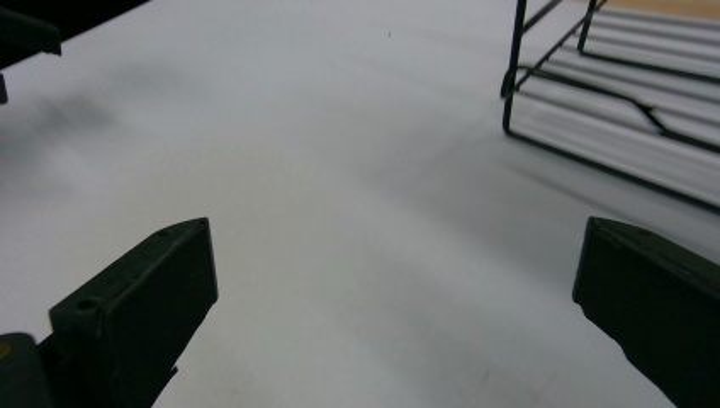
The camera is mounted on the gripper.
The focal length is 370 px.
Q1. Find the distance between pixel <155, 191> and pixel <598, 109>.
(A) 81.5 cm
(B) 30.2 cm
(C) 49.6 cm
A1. B

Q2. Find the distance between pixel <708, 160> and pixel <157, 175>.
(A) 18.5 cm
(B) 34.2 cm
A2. B

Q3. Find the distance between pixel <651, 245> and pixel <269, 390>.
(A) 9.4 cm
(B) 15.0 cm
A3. B

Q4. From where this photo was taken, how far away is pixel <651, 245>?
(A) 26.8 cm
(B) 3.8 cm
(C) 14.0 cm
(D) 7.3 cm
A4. D

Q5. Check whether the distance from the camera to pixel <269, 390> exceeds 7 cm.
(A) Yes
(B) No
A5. A

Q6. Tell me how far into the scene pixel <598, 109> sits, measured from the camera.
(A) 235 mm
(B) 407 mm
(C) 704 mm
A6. A

